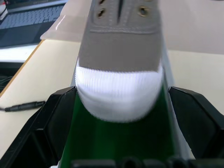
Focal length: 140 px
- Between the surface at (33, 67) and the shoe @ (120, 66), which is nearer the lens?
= shoe @ (120, 66)
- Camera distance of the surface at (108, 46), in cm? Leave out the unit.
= 8.9
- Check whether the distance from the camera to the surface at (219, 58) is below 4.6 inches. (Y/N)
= N
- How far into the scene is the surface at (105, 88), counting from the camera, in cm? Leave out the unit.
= 8.2
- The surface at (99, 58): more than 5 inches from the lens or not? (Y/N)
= N
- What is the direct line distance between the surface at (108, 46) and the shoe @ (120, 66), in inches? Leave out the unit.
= 0.7
